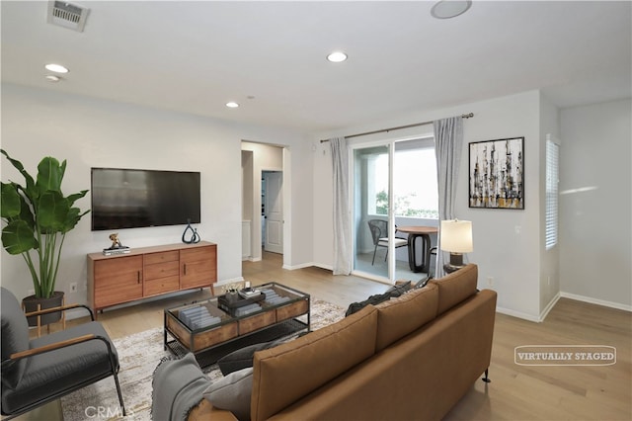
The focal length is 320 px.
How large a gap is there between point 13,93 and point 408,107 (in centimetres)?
455

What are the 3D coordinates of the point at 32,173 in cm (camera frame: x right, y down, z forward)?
(-312, -41, 354)

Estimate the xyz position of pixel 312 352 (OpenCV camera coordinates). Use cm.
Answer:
(-1, 55, 124)

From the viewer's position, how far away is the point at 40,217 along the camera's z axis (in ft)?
10.4

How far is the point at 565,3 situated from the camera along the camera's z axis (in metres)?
2.01

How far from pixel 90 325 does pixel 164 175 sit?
8.05 feet

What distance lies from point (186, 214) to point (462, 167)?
389cm

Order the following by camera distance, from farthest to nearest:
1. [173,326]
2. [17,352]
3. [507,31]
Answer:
[173,326], [507,31], [17,352]

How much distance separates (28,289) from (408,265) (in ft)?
18.4

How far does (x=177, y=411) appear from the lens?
1.26 m

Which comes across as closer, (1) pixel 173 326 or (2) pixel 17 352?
(2) pixel 17 352

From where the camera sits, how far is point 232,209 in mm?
5195

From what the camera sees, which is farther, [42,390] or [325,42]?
[325,42]

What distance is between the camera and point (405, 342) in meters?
1.66

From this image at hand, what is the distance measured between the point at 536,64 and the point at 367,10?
1.87 meters

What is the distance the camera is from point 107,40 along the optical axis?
96.0 inches

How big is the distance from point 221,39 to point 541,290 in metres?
4.23

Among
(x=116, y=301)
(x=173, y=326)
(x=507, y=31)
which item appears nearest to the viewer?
(x=507, y=31)

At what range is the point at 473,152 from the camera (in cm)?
412

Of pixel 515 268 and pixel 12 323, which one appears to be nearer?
pixel 12 323

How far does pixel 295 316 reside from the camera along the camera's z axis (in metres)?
3.19

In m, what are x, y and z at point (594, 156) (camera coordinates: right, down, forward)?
(3.65, -0.70, 4.22)

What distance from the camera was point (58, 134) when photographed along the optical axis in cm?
369
